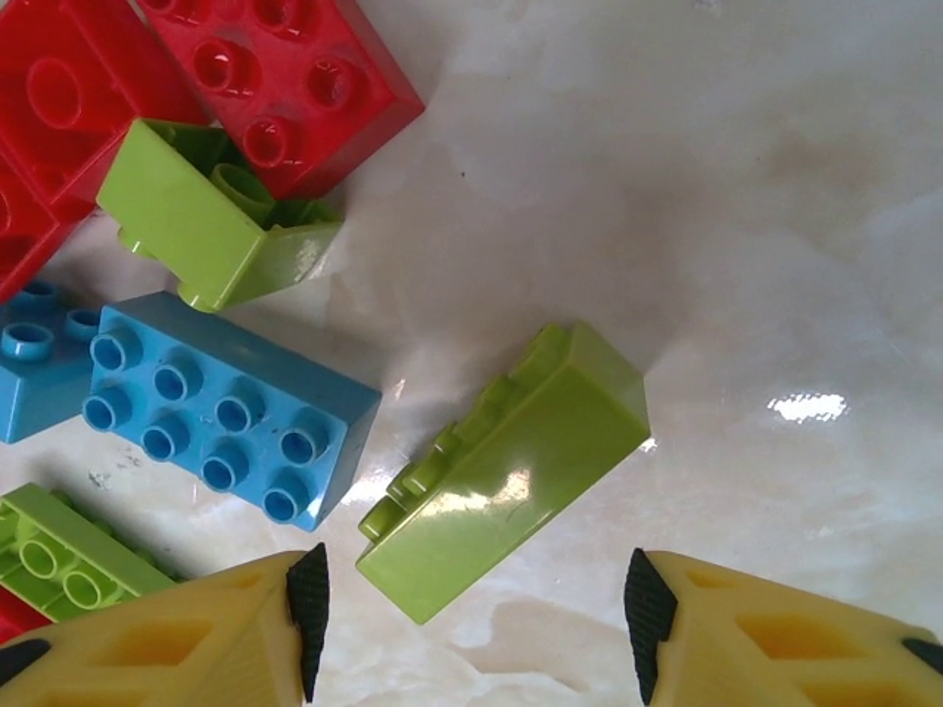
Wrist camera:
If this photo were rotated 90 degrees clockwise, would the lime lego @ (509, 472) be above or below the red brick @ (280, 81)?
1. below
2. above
1.
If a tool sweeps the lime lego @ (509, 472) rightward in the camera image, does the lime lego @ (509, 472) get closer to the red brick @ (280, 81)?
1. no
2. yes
1.
